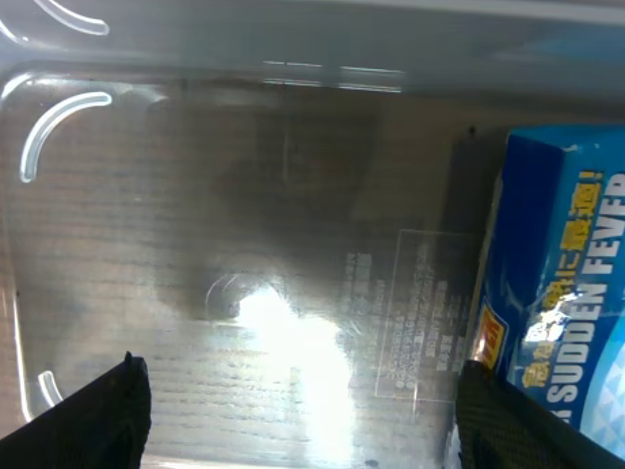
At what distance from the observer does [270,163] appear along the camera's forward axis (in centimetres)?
10.8

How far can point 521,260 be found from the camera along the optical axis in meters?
0.083

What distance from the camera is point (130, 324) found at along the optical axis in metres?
0.119

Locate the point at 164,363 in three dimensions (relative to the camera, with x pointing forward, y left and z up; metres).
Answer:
(0.123, 0.042, -0.036)

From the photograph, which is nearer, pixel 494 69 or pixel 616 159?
pixel 616 159

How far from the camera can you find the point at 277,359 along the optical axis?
0.400 ft

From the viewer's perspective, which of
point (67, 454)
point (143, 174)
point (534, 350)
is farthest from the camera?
point (143, 174)

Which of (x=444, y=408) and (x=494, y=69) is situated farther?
(x=444, y=408)

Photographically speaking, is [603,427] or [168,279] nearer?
[603,427]

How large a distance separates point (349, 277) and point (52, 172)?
0.080m

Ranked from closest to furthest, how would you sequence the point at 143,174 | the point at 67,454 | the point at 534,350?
the point at 67,454, the point at 534,350, the point at 143,174

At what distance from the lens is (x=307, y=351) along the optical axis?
0.121 metres

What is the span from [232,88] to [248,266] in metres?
0.044

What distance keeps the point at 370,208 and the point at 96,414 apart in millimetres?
73

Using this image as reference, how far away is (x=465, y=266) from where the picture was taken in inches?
4.51

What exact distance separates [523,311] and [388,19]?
0.069 m

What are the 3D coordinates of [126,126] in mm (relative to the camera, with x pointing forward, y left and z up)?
(105, 45, 26)

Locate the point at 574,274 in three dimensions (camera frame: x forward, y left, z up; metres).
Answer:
(0.081, -0.048, -0.007)

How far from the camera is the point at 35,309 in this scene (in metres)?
0.118

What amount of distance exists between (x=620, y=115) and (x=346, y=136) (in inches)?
2.56

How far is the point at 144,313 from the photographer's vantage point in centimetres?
11.8

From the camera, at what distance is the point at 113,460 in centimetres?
8.0

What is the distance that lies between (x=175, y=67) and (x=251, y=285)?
57 millimetres
